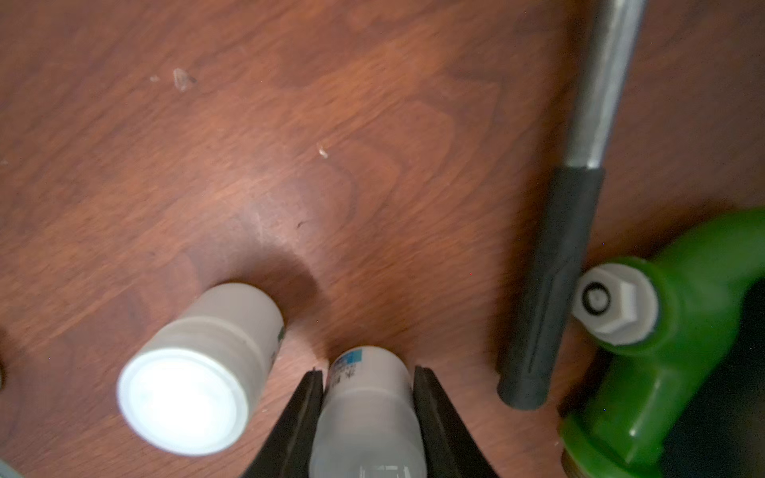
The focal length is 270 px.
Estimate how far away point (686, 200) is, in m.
0.090
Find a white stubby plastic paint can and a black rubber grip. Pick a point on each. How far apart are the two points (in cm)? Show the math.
White stubby plastic paint can: at (192, 381), depth ≈ 6.8 cm
Black rubber grip: at (538, 326), depth ≈ 8.8 cm
Gap across the image ≈ 10.0 cm
Depth gap = 8.8 − 6.8 = 2.0 cm
Distance = √(gap across the image² + depth gap²) = √(10.0² + 2.0²) = 10.2 cm
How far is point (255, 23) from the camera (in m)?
0.072
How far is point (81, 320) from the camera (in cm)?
9.7
